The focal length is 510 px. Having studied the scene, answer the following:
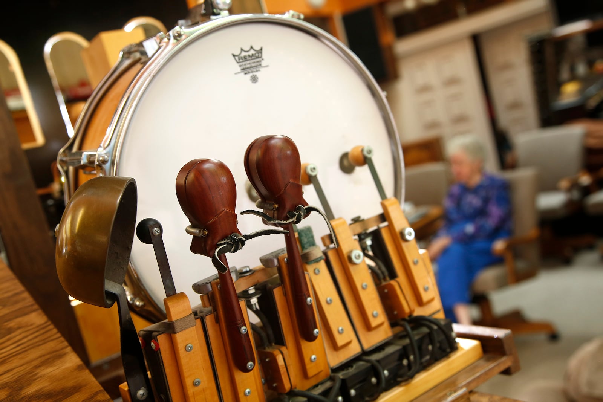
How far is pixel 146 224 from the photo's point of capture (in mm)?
653

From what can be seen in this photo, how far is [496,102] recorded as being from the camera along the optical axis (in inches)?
262

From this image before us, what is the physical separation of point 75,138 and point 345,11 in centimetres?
584

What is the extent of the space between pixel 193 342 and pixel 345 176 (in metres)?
0.44

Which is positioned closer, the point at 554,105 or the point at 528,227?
the point at 528,227

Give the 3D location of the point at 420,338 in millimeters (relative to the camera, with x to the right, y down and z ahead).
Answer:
(181, 210, 781)

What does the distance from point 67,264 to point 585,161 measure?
4.66 m

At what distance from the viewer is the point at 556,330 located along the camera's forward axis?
2947 mm

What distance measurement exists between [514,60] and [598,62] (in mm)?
1304

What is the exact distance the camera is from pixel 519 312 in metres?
3.06

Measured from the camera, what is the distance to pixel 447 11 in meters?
6.45

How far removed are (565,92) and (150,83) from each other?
5301 millimetres

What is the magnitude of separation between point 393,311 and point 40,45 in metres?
1.23

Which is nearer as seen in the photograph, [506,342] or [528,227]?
[506,342]

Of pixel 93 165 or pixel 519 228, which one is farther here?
pixel 519 228

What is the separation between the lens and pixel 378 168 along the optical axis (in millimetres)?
974

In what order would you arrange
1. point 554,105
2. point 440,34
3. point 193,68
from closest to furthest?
1. point 193,68
2. point 554,105
3. point 440,34

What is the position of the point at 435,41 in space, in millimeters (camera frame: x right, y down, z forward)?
(1702, -2030, 6508)

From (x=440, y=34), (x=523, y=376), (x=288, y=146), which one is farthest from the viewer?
(x=440, y=34)

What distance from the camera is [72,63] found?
144cm

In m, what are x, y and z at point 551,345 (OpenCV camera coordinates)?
(1.40, 0.81, 2.86)

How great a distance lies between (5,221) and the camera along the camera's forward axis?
109 centimetres

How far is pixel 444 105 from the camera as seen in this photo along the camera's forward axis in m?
6.85
